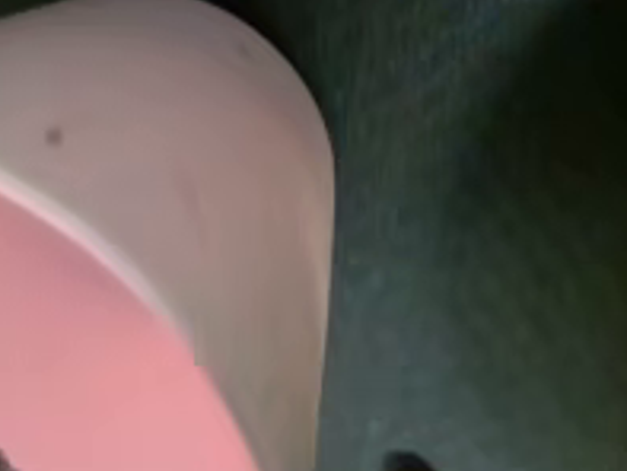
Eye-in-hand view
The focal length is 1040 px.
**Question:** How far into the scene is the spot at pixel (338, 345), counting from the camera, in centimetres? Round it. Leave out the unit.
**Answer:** 18

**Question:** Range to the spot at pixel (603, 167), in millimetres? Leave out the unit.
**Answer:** 156

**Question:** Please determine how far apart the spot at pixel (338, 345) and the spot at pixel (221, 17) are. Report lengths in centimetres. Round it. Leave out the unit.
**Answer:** 6

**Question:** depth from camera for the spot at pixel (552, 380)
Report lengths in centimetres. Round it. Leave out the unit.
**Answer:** 17

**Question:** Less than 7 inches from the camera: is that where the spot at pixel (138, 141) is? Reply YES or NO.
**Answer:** YES.

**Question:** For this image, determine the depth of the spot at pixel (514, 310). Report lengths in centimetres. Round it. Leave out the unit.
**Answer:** 17

